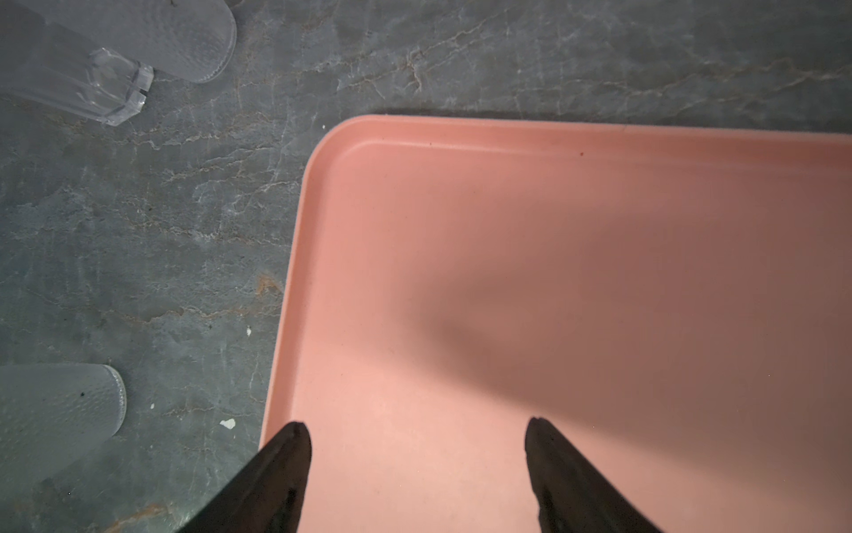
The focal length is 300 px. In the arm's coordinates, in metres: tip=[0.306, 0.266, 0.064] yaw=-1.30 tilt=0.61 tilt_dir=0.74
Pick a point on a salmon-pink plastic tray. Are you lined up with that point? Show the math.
Salmon-pink plastic tray: pixel (601, 278)
Going straight down, the gripper lands at: (445, 384)
Offset right in the image ≈ 0.068 m
Offset up in the image ≈ 0.047 m
Image right, in the arm's axes = (cos(yaw), sin(yaw)) = (cos(-1.30), sin(-1.30)) = (0.267, -0.964)
Image up, in the arm's axes = (-sin(yaw), cos(yaw)) = (0.964, 0.267)
Move = offset right · image right + offset up · image up = 0.068 · (0.267, -0.964) + 0.047 · (0.964, 0.267) = (0.063, -0.053) m
Target = tip + move = (0.306, 0.266) + (0.063, -0.053) = (0.369, 0.213) m
Length of the move = √(0.063² + (-0.053)²) = 0.082 m
Lined up (within 0.02 m)? 0.082 ≥ 0.02, so no
